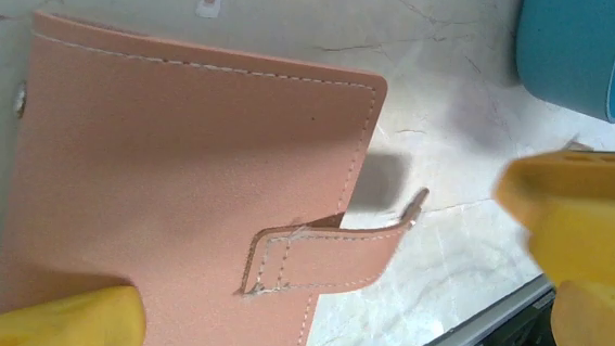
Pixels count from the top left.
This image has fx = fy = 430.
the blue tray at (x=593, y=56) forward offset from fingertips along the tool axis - 8.0 centimetres
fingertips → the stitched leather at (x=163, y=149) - 5.0 centimetres
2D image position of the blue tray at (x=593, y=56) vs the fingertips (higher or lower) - Higher
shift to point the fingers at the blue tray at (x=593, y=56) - Right 8.9 centimetres, then up 3.5 centimetres
